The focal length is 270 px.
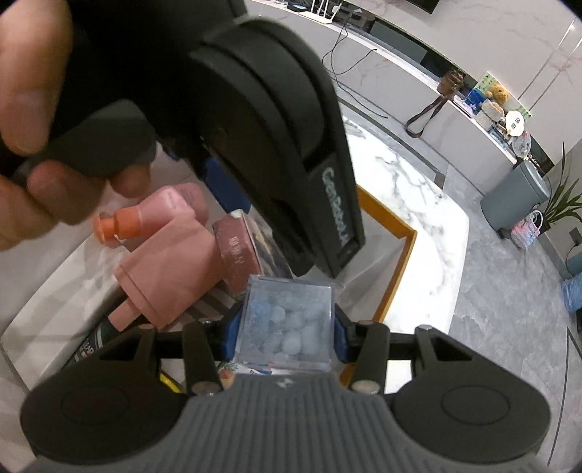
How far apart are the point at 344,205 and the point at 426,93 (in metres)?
1.577

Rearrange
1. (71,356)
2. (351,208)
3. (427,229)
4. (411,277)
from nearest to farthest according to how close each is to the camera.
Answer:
(351,208) → (71,356) → (411,277) → (427,229)

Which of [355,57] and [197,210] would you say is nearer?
[197,210]

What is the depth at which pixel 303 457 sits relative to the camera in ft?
0.117

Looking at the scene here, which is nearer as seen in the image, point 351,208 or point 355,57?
point 351,208

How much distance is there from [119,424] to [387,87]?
1.686 m

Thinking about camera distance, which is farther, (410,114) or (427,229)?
(410,114)

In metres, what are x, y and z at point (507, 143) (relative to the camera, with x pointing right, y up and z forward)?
(1.313, 0.603, 1.137)

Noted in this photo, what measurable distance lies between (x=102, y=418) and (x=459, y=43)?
1.880m

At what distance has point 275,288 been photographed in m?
0.129

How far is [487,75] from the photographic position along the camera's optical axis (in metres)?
1.033

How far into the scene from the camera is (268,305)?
0.125 m

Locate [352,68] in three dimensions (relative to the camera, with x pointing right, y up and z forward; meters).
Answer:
(0.384, 1.035, 1.332)

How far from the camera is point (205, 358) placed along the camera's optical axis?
0.234ft

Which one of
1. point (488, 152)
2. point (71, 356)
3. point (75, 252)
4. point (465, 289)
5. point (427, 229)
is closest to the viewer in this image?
point (71, 356)

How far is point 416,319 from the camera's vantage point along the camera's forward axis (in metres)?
0.288

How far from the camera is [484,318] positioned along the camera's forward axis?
2.886 ft

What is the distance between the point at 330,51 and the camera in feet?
4.320

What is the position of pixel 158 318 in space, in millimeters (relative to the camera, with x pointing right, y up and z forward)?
(-86, -49, 165)

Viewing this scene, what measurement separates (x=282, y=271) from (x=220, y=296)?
57 mm

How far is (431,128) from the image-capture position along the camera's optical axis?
131.1 cm

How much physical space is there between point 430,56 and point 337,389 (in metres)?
1.913

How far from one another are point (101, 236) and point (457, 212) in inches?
20.29
